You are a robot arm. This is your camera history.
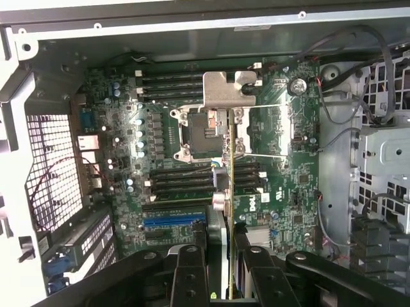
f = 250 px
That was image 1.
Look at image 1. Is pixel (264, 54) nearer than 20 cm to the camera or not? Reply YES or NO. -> NO
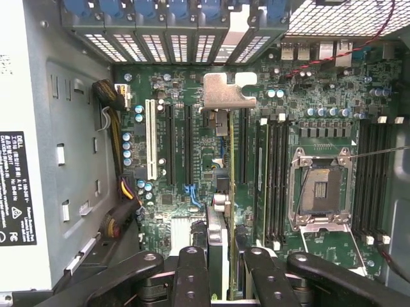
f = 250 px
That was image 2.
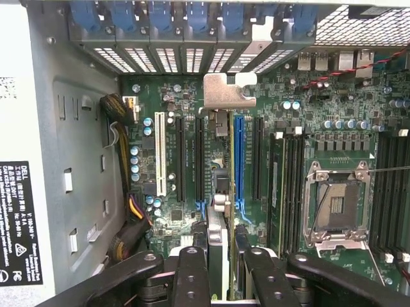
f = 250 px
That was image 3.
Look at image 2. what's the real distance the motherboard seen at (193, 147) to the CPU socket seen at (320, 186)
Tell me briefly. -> About 15.9 cm.
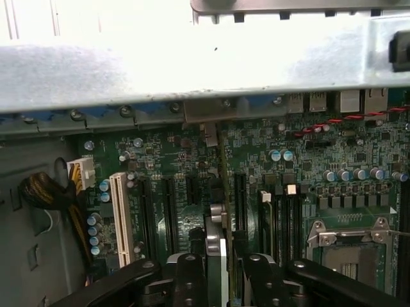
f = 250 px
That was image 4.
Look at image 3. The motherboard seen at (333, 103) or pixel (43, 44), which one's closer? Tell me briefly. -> Pixel (43, 44) is the nearer one.
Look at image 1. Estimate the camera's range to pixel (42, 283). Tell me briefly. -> The camera is 19.7 cm from pixel (42, 283).
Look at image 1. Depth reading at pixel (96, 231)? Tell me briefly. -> 28.9 cm, roughly.
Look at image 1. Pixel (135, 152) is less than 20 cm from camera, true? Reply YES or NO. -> NO
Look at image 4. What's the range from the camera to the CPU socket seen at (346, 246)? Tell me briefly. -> Roughly 22.1 cm from the viewpoint.
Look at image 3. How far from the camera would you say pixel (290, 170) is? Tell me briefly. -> I'd say 27.6 cm.
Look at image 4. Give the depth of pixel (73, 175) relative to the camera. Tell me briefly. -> Roughly 18.6 cm.
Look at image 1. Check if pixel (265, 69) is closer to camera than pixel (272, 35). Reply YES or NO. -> NO
